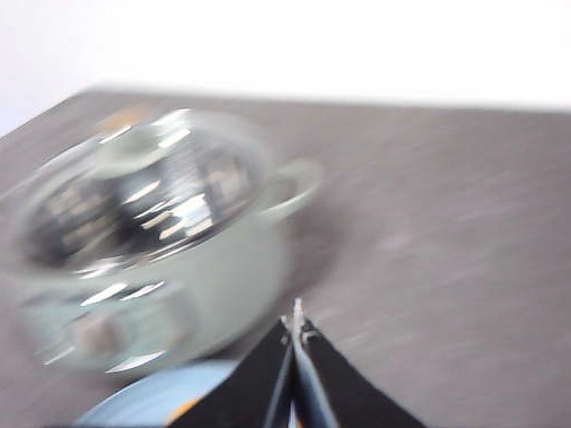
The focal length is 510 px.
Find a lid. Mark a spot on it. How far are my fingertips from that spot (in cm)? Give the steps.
Where the fingertips would meet: at (294, 330), depth ≈ 13.4 cm
Lid: at (143, 191), depth ≈ 55.7 cm
Ahead = object depth - fingertip depth = 55.7 - 13.4 = 42.3 cm
Right of the fingertips ≈ -16.5 cm
Down from the fingertips ≈ -7.0 cm
Straight-line distance = √(ahead² + right² + down²) = √(42.3² + (-16.5)² + (-7.0)²) = 45.9 cm
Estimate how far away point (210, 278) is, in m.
0.397
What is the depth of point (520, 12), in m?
0.663
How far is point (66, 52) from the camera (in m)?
1.029
